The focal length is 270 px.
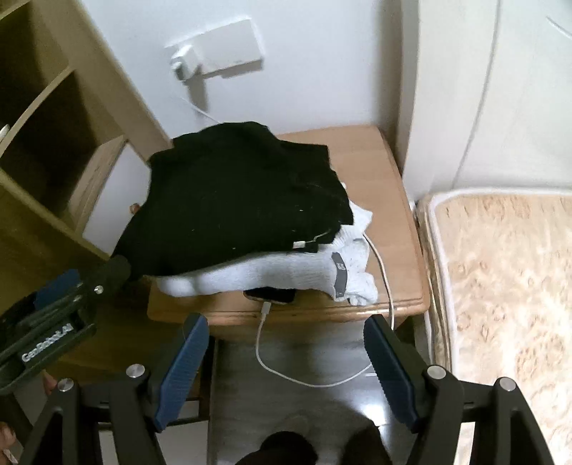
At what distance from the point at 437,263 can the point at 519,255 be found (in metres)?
0.192

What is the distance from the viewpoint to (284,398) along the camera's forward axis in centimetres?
69.6

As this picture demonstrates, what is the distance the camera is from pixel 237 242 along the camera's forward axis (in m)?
0.236

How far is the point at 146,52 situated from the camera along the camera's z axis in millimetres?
340

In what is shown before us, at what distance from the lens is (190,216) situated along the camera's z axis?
258 millimetres

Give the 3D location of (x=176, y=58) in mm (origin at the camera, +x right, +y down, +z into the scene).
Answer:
(-184, -303, 314)

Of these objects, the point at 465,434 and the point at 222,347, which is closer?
the point at 465,434

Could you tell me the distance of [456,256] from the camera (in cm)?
40.0

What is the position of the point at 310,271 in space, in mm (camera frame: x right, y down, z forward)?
(21, 26, 297)

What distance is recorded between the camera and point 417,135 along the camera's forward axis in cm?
38.5

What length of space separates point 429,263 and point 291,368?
0.513 metres

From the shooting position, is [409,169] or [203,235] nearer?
[203,235]

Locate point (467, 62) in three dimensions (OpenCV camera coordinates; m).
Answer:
(0.261, -0.274, 0.253)

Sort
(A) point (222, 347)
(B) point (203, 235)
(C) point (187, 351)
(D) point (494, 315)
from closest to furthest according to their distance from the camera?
(C) point (187, 351), (B) point (203, 235), (D) point (494, 315), (A) point (222, 347)

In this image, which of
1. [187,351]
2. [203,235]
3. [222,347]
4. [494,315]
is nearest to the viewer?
[187,351]

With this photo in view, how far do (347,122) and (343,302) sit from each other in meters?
0.364

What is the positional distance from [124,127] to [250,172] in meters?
0.452

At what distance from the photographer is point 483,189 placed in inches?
17.34

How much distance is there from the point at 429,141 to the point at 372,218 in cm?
18.6

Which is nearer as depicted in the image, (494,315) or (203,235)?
(203,235)

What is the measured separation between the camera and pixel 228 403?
714mm

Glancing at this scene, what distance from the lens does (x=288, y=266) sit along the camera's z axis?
29.9 centimetres

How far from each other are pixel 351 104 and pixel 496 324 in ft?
1.573
